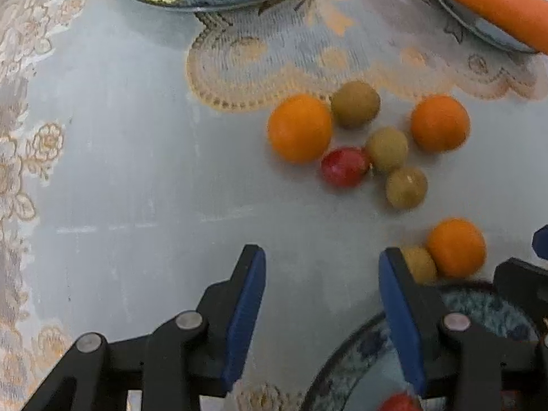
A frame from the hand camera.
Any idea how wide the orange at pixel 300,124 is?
Roughly 3.3 centimeters.
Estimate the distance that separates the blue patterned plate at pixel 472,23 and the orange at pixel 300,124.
Roughly 19.0 centimeters.
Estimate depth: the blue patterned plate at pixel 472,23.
Roughly 25.1 centimeters.
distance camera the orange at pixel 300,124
Roughly 16.9 centimeters.
